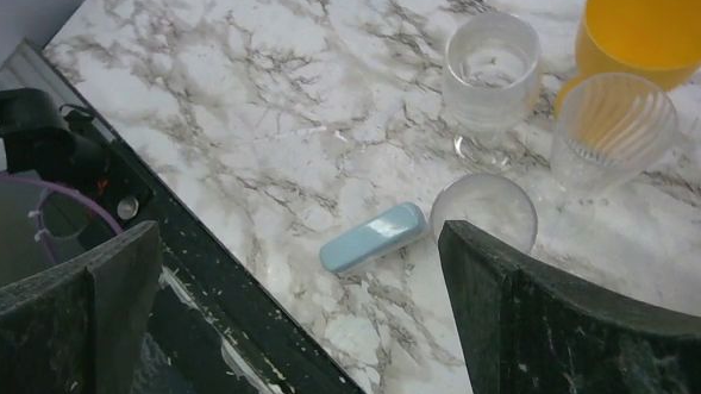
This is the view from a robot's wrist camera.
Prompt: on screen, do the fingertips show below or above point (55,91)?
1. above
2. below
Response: 2

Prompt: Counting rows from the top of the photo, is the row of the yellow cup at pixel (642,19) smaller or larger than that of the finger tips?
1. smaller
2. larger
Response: 1

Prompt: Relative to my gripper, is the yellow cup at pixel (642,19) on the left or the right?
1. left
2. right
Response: 2

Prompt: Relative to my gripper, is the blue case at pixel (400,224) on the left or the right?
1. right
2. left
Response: 1

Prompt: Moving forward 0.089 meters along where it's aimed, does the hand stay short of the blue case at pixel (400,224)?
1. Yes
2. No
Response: 1

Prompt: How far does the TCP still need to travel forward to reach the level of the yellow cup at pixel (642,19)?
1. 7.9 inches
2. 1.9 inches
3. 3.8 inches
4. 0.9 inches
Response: 1

